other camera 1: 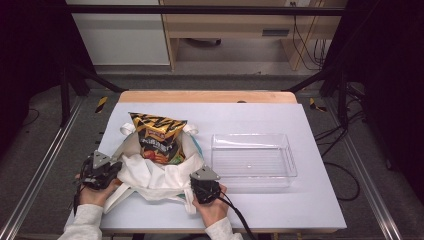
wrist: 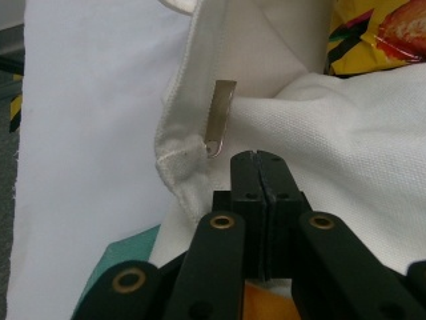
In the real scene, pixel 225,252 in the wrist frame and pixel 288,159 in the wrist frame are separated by 0.06 meters, point to point.
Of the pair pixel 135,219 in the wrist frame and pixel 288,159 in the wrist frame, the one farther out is pixel 135,219 in the wrist frame.
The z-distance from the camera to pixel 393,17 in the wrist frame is 0.12 meters.
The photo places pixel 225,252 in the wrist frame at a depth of 0.06 meters.
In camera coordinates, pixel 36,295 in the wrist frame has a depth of 0.13 meters.
